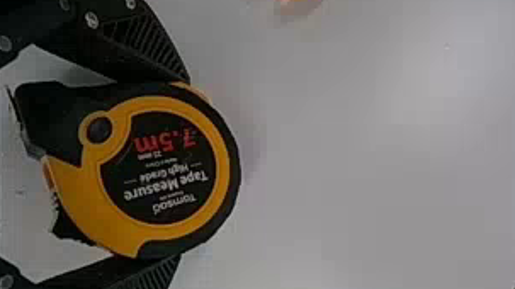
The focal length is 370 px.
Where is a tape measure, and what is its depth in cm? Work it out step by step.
Pixel: (131, 143)
Endpoints: (126, 85), (126, 255)
Size in pixels = 255 − 85 = 170 px
Real size ≈ 6.5 cm
Distance = focal length × real size ÷ size in pixels = 370 × 6.5 ÷ 170 = 14.1 cm
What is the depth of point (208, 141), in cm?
16.0
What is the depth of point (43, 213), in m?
0.174
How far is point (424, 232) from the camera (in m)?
0.285
